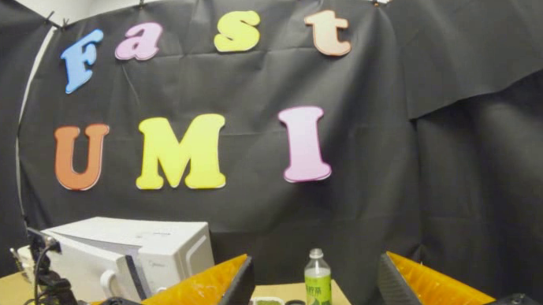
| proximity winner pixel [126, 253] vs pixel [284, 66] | pixel [126, 253] |
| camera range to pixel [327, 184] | 34.6 inches |
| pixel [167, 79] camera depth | 37.0 inches |
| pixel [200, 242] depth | 24.9 inches |
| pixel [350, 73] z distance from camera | 35.6 inches |
